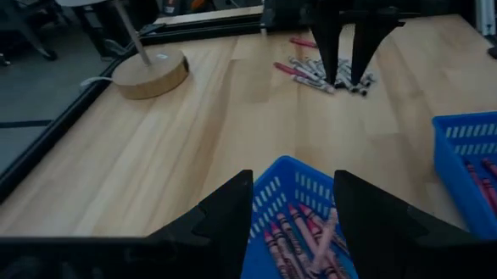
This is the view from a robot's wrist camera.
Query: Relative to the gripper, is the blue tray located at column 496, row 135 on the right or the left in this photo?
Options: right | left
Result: right
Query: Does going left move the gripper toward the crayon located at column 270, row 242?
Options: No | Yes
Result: Yes
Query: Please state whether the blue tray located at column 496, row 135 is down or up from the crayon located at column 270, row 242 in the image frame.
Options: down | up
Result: up
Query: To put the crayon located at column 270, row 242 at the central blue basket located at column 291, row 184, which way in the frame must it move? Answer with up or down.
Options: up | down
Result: up
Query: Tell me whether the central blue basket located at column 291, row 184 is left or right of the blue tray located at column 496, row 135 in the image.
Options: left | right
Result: left
